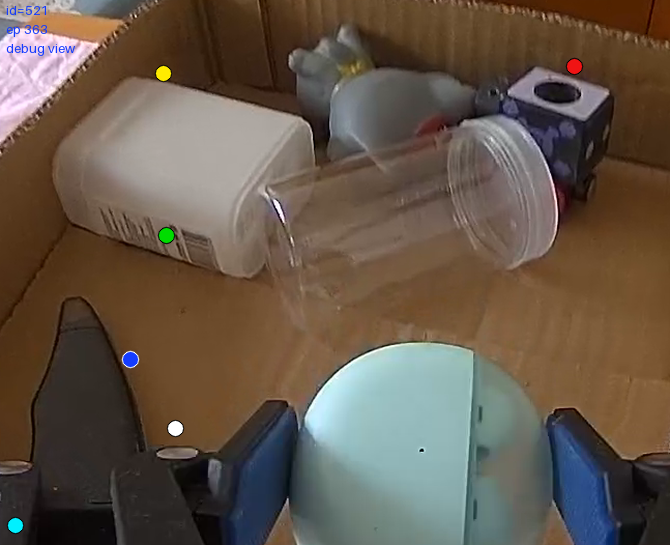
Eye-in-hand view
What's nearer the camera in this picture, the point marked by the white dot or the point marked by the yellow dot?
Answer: It looks like the point marked by the white dot is nearer.
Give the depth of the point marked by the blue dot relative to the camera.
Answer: Maybe 26.6 cm.
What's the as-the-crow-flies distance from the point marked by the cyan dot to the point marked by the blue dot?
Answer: Close to 19.2 cm.
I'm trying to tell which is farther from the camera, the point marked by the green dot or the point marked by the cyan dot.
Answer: Farther: the point marked by the green dot
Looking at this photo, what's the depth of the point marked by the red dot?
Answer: The depth is 29.3 cm.
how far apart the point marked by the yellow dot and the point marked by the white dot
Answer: Somewhere around 17.0 cm.
